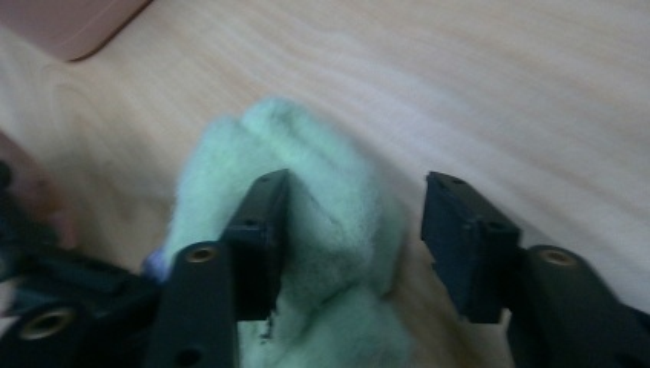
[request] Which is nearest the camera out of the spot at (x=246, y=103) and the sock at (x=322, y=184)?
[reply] the sock at (x=322, y=184)
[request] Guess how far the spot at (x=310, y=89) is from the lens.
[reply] 6.2 inches
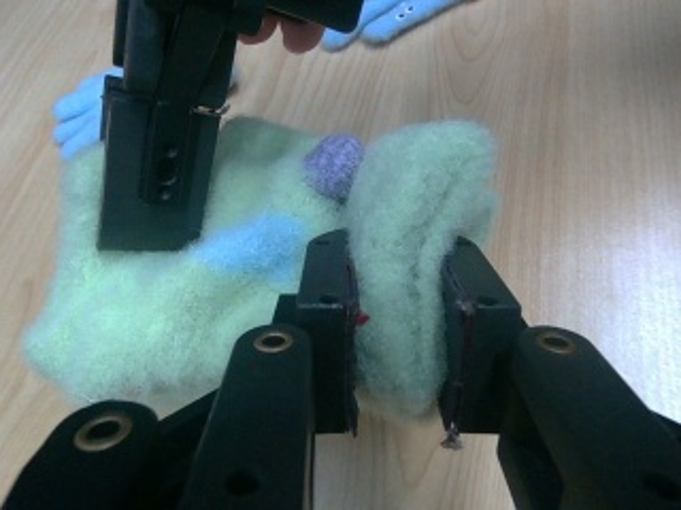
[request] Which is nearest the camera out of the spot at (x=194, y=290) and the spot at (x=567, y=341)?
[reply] the spot at (x=567, y=341)
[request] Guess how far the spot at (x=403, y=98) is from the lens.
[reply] 9.5 inches
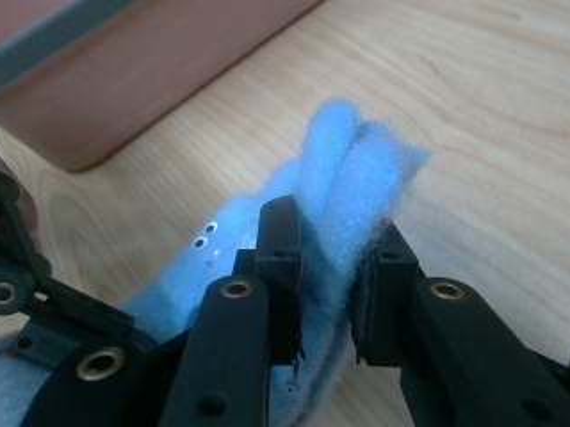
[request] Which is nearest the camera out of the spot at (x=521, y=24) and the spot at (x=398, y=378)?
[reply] the spot at (x=398, y=378)
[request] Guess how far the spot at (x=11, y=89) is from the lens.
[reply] 7.6 inches
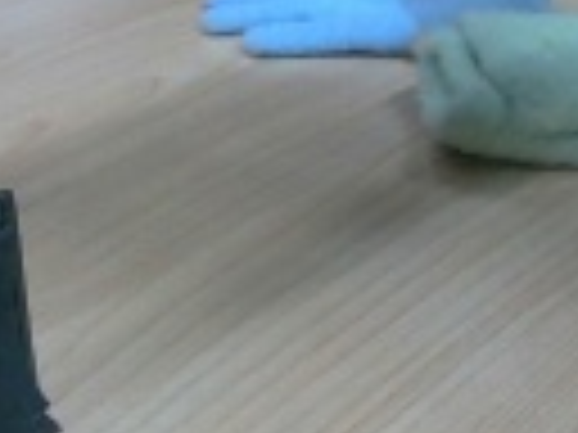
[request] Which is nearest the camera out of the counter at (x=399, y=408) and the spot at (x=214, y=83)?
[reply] the counter at (x=399, y=408)
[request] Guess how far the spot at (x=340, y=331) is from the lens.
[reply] 8.4 inches
